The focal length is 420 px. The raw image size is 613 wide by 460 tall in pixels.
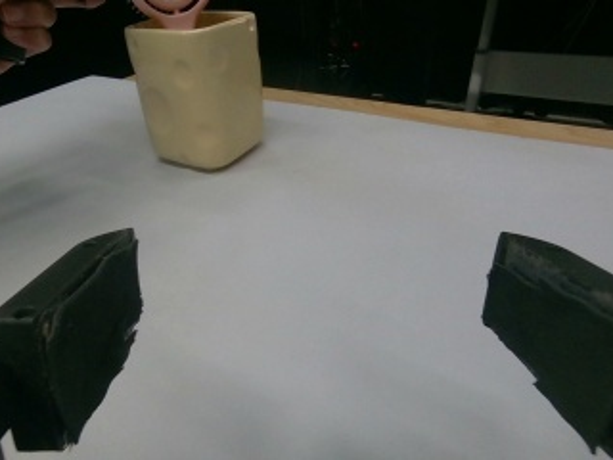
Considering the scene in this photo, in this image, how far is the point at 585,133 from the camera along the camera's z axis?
1.387 feet

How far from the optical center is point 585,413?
2.75 inches

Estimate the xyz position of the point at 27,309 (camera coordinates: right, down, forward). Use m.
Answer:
(-0.042, 0.012, 0.059)

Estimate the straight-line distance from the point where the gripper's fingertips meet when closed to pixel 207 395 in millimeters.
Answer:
102

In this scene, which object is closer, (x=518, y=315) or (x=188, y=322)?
(x=518, y=315)

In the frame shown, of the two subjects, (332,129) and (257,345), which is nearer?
(257,345)

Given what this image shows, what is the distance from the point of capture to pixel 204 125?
31.5 cm

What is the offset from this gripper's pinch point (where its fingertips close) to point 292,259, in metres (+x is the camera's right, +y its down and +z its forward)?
(-0.008, 0.012, 0.139)

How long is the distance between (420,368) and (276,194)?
0.553 feet

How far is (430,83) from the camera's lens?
1.70m

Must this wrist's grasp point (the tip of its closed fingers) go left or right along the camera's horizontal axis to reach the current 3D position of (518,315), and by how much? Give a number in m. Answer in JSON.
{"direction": "right", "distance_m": 0.042}

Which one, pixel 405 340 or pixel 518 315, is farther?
pixel 405 340

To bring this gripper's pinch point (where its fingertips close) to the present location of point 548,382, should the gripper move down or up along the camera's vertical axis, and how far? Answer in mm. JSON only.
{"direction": "down", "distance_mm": 21}

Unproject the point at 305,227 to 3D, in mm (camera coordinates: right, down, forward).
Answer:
(-1, -2, 278)

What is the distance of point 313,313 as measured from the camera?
21.6 cm

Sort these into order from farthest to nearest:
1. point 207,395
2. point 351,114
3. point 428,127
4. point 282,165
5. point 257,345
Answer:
point 351,114 > point 428,127 > point 282,165 > point 257,345 > point 207,395

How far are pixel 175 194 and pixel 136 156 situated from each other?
0.09m

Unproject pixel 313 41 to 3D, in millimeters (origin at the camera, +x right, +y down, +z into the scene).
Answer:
(22, -712, 1575)

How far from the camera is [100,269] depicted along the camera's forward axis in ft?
0.24

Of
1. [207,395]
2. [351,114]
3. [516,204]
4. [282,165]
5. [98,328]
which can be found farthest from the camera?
[351,114]

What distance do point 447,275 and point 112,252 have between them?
0.648 ft

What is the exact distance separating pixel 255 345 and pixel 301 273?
0.06m

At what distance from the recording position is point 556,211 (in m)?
0.29

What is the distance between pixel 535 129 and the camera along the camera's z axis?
1.431 ft

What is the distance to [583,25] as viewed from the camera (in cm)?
141.6

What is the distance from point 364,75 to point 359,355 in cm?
186.3

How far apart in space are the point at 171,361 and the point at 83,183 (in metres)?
0.22
